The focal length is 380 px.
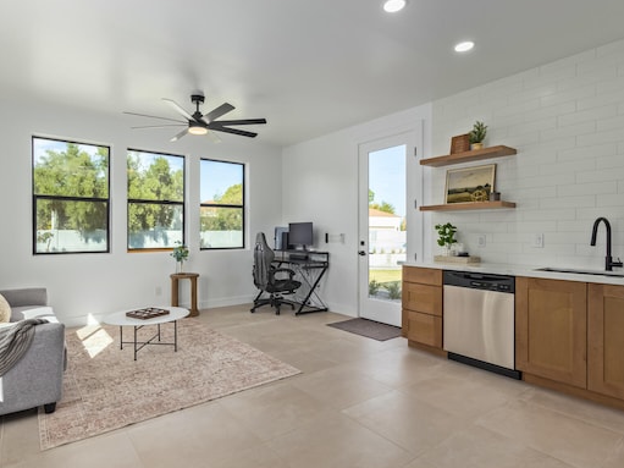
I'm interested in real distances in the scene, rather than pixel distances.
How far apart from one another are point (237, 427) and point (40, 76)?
3.69m

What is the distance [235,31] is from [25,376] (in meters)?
2.77

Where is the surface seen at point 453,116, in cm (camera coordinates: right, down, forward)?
(154, -128, 421)

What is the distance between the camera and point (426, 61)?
338 centimetres

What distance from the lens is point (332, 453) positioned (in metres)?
2.06

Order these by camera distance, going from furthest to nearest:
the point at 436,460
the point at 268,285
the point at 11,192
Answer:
the point at 268,285 → the point at 11,192 → the point at 436,460

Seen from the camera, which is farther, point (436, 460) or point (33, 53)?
point (33, 53)

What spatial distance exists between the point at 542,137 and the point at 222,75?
299 centimetres

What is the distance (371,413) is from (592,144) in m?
2.79

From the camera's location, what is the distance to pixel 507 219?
3.76 meters

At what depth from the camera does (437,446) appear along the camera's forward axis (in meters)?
2.16

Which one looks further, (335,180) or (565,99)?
(335,180)

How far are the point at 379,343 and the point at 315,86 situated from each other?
2.81 metres

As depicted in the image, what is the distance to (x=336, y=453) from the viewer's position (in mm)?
2062

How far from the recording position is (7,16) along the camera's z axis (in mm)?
2525

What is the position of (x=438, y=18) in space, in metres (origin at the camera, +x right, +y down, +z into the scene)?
(0.89, -1.52, 2.71)

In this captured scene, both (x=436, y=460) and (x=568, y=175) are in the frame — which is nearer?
(x=436, y=460)

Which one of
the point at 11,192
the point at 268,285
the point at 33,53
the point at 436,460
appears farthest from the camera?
the point at 268,285

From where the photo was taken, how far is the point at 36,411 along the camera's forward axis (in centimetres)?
246

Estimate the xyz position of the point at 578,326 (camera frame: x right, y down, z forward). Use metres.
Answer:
(1.90, 0.66, 2.82)

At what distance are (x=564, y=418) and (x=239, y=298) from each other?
4.58m

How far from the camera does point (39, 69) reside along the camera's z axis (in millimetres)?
3346

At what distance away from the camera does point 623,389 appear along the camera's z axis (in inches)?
103
